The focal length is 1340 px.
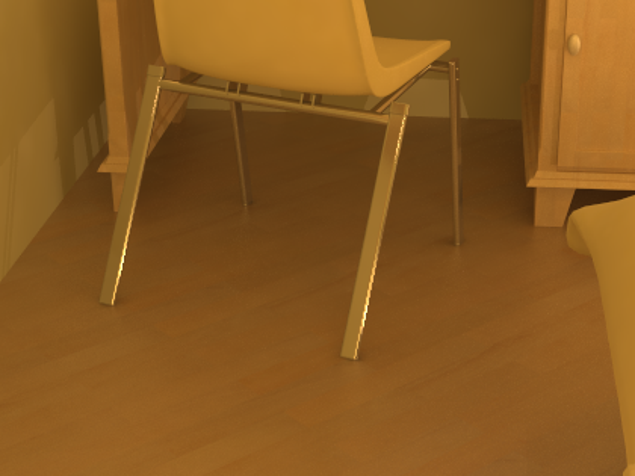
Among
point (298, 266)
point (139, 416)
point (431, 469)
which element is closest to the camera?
point (431, 469)

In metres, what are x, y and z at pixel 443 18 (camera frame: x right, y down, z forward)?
(0.32, -0.55, 3.36)

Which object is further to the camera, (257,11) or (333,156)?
(333,156)

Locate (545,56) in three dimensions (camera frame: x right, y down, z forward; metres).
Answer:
(0.46, -0.37, 2.68)

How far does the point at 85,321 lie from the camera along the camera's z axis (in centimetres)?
248

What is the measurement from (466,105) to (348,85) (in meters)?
1.18

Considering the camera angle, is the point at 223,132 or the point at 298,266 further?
the point at 223,132

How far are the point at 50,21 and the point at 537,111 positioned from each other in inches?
43.7

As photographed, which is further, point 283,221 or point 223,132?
point 223,132

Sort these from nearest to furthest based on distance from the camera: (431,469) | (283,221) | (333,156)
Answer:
(431,469) < (283,221) < (333,156)

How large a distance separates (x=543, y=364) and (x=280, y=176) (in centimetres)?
101

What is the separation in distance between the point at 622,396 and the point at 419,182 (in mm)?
1583

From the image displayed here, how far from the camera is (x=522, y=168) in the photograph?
10.3ft

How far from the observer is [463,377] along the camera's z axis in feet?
7.43

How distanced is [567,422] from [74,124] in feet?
4.72

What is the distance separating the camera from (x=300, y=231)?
282cm

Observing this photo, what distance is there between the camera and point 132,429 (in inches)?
84.5

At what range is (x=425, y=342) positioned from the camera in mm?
2380

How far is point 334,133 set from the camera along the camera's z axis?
3.36 meters

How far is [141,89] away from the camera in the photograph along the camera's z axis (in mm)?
2965

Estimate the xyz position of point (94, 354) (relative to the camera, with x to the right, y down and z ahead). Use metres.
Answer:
(-0.38, 0.20, 2.37)

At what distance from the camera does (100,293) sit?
2.54 m

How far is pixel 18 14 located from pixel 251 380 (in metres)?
0.91
